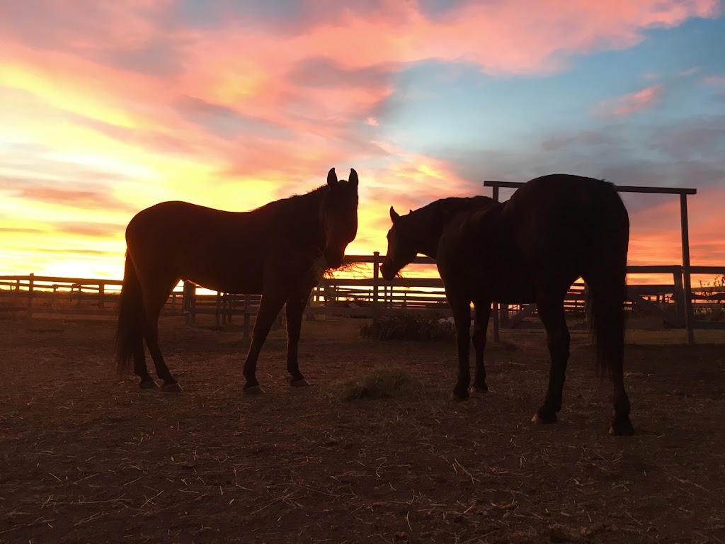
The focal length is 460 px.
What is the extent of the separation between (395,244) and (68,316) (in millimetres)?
16174

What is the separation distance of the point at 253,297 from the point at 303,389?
30.2 feet

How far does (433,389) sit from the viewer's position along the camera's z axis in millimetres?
5047

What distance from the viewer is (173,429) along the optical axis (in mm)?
3527

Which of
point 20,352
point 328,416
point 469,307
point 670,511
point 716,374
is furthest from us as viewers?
point 20,352

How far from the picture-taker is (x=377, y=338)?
10.3m

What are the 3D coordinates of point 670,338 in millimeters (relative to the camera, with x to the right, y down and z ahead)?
(7401, 1589, 11125)

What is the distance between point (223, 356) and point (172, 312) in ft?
45.2

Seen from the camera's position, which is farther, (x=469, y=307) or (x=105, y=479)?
(x=469, y=307)

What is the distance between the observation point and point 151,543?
1.87m

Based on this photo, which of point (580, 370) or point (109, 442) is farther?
point (580, 370)

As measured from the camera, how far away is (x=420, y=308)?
10727 mm

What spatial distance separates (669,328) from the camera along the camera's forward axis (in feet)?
40.8

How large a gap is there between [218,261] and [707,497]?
15.7 ft

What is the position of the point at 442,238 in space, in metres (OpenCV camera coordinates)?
(0.88, -0.37, 5.10)

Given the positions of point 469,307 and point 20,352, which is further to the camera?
point 20,352

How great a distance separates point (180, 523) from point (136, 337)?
3966 mm

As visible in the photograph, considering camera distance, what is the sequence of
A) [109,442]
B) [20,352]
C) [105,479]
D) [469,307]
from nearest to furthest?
[105,479]
[109,442]
[469,307]
[20,352]

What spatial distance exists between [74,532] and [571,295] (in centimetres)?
1096

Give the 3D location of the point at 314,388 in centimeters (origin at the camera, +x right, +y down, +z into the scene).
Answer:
(-55, 132, 523)

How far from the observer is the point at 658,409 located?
4254mm

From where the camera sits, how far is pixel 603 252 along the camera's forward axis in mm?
3559

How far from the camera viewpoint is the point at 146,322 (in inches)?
211
